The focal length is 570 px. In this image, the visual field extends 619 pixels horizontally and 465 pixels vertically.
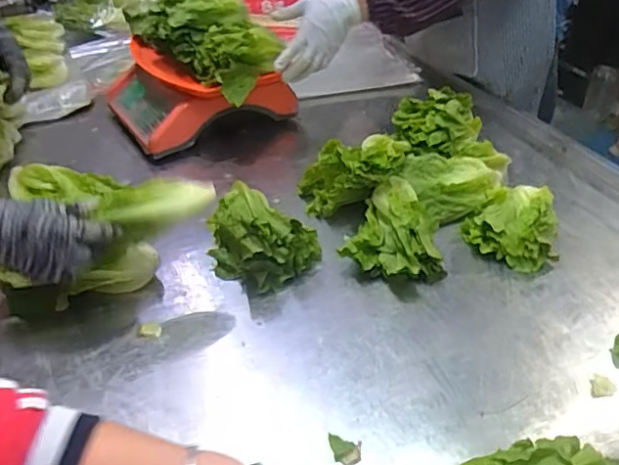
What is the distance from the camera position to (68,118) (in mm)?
1106

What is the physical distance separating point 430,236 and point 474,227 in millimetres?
83

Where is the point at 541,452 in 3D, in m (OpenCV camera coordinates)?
(0.198, 0.187, 0.480)

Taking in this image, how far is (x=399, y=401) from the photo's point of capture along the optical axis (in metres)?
0.62

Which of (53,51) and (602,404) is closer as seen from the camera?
(602,404)

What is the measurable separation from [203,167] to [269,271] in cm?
29.7

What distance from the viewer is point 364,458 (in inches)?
22.35

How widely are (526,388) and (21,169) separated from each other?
0.75 m

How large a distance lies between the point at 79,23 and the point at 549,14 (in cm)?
104.6

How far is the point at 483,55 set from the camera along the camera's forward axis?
1.16 m

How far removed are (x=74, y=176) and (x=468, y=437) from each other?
26.19 inches

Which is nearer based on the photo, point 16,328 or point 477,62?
point 16,328

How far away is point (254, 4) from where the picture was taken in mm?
1695

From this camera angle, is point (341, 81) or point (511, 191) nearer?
point (511, 191)

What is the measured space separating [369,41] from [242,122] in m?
0.55

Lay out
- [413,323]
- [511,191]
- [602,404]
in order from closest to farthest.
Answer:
1. [602,404]
2. [413,323]
3. [511,191]

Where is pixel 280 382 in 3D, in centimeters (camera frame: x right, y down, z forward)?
(-3.2, 16.6, 63.5)

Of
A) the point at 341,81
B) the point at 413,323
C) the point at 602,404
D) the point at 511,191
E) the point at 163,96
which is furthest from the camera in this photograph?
the point at 341,81

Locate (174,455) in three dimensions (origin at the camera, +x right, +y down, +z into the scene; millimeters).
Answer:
(-92, 152, 395)

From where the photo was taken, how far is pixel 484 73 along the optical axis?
1.19 metres

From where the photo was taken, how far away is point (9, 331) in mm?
715

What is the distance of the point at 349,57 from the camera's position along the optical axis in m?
1.33

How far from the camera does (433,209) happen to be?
33.39 inches
